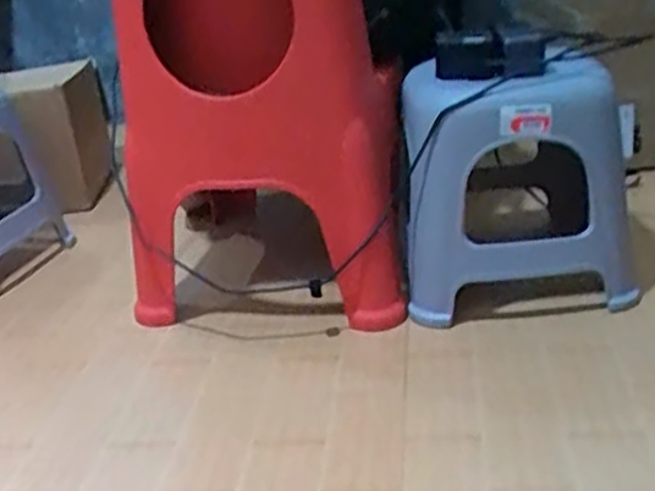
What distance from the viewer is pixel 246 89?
96.0 centimetres

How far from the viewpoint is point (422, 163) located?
1.013 meters

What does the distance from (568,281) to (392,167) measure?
273mm

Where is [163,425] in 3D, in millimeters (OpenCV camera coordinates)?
(-186, 204, 911)

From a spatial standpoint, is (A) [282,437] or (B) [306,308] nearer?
(A) [282,437]

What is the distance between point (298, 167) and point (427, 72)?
0.682ft

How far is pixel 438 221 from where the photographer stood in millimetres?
1030

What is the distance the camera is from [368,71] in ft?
3.448

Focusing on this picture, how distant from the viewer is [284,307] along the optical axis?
3.658 ft

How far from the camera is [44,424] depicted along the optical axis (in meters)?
0.946

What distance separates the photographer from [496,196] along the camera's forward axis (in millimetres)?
1320

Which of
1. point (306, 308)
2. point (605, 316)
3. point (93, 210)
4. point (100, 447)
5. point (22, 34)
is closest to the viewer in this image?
point (100, 447)

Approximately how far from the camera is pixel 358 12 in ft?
3.202

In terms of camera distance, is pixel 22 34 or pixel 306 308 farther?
pixel 22 34

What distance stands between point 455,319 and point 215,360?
12.08 inches

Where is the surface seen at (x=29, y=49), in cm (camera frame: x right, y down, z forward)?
(-74.1, -48.9, 201.4)

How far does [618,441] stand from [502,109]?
0.380m

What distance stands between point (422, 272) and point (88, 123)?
0.910 meters

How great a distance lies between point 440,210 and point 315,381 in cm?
26.9

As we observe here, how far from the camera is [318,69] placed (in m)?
0.990

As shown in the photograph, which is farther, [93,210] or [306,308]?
[93,210]

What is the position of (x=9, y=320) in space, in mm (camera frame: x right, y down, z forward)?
(-466, 110, 1184)

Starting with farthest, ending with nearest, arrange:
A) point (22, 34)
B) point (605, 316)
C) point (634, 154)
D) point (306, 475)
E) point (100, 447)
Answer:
point (22, 34) > point (634, 154) > point (605, 316) > point (100, 447) > point (306, 475)
